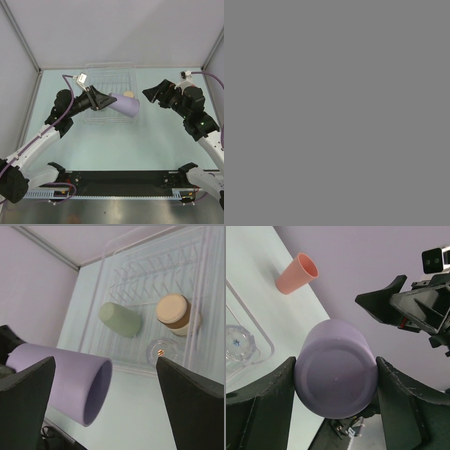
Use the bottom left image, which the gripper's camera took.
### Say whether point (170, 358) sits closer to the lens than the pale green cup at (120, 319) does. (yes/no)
Yes

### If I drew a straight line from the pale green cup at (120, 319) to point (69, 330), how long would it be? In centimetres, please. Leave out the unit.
40.2

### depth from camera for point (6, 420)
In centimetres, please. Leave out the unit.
7.7

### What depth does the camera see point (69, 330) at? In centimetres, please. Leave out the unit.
79.9

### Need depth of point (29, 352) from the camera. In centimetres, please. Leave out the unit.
24.5

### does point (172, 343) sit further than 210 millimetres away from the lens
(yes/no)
Yes

